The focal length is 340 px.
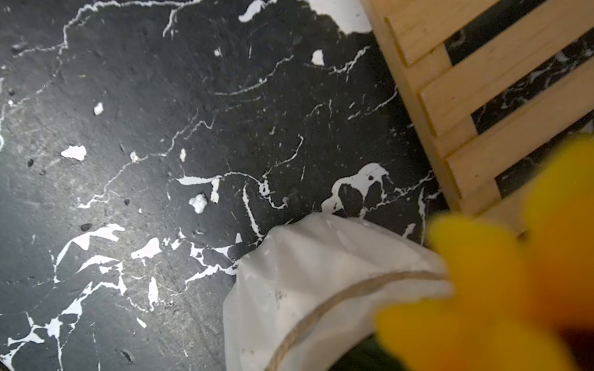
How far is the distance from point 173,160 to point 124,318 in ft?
0.248

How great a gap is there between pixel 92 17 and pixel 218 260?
0.106m

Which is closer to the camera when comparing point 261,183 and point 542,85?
point 261,183

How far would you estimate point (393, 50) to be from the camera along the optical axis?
5.76 inches

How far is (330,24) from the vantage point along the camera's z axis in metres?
0.156

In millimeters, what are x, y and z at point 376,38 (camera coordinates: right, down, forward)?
(34, -58, 161)

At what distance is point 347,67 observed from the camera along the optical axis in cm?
16.0

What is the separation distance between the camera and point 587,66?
0.160m

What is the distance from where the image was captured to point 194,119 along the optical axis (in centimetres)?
14.9

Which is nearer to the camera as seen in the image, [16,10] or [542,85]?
[16,10]

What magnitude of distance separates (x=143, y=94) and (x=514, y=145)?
15.9 cm

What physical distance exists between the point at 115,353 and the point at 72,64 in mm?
123

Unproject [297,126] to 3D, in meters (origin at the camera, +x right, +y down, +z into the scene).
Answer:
(-0.001, -0.024, 0.159)

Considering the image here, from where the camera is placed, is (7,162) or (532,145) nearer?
(7,162)

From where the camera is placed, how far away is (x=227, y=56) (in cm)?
14.8

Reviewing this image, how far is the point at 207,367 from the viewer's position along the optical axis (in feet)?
0.545

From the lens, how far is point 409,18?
0.141 m
